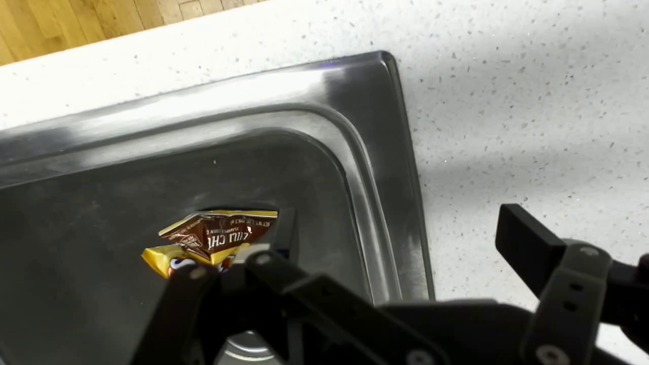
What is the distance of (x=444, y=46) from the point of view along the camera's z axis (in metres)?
0.232

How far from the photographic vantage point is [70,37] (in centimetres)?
108.3

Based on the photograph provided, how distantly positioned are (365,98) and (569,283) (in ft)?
0.573

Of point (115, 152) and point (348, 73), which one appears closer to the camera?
point (348, 73)

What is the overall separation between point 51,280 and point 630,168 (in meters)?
0.565

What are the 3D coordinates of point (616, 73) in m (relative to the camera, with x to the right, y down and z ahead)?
(0.183, -0.066, 0.235)

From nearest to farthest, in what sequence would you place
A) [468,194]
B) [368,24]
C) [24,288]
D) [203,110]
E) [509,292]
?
[368,24] → [203,110] → [468,194] → [509,292] → [24,288]

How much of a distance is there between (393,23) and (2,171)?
0.979 feet

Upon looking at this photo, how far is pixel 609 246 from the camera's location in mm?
283

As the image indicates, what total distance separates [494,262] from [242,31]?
0.250 m

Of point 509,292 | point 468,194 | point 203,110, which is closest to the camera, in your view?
point 203,110

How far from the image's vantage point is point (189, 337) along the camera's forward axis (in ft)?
0.269

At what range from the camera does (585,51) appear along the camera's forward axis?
0.755 feet

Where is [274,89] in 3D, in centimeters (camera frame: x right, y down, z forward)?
(-3.5, -5.8, 24.3)

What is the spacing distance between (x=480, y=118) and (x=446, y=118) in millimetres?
22

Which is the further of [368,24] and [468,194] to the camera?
[468,194]

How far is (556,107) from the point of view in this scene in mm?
244

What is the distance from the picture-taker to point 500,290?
0.989 ft

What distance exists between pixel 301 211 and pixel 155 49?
15.1 cm

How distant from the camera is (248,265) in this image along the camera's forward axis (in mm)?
110

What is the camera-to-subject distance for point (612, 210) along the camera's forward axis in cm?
27.1

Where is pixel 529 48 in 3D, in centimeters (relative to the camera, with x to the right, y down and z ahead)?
(12.5, -8.1, 23.1)

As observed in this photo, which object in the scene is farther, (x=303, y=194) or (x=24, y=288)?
(x=24, y=288)
